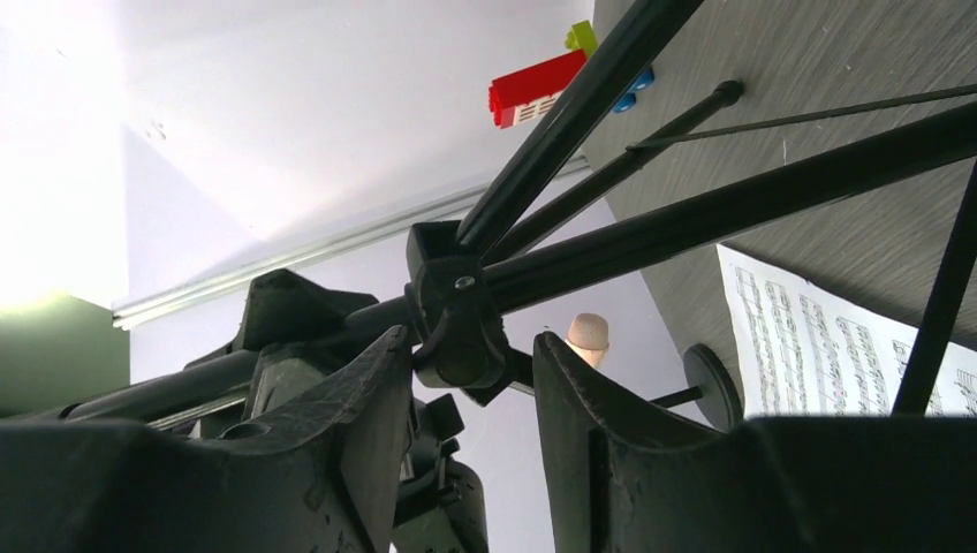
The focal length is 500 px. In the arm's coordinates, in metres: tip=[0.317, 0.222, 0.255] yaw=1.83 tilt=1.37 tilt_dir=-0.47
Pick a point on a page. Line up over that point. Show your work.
Page: pixel (825, 350)
Where the gripper would land: (472, 342)
Offset right in the image ≈ 0.138 m
Offset up in the image ≈ -0.220 m
Image right, in the arm's axes = (cos(yaw), sin(yaw)) = (cos(1.83), sin(1.83)) = (-0.256, 0.967)
Image up, in the arm's axes = (-sin(yaw), cos(yaw)) = (-0.967, -0.256)
Move = offset right · image right + offset up · image up = 0.138 · (-0.256, 0.967) + (-0.220) · (-0.967, -0.256) = (0.177, 0.190) m
Goal = tip + move = (0.317, 0.222) + (0.177, 0.190) = (0.494, 0.412) m
Length of the move = √(0.177² + 0.190²) = 0.260 m
Lined up before the move (within 0.02 m)? 0.260 ≥ 0.02, so no
